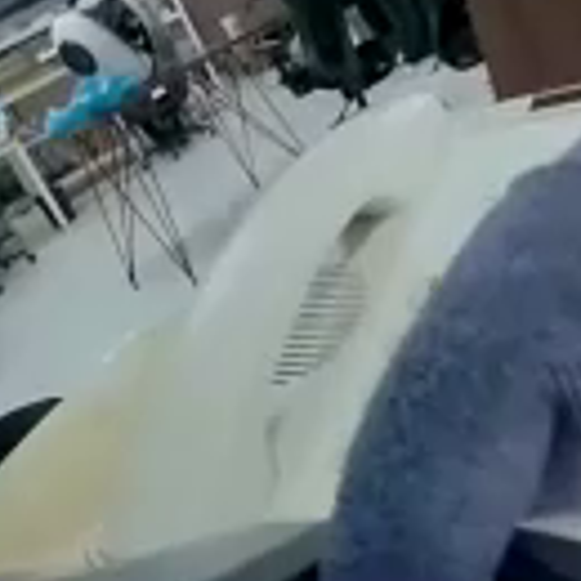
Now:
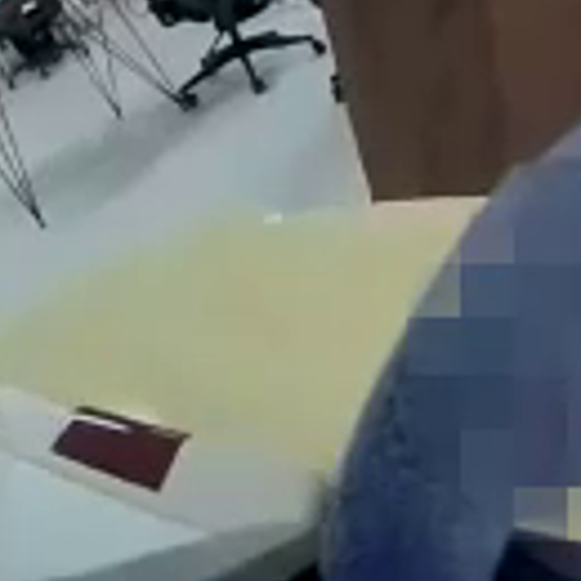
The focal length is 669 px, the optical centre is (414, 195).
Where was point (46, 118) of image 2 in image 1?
[188, 189]
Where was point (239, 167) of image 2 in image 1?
hidden
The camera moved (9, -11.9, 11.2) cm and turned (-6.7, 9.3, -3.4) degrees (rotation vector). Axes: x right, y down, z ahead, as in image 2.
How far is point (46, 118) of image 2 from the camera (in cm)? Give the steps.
Match in image 1: (188, 189)
Lens distortion: too large to triangulate
Depth by eye ≈ 332.2 cm
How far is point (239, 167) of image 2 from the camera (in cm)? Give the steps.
Match in image 1: hidden, so can't triangulate
Depth by eye ≈ 219.4 cm
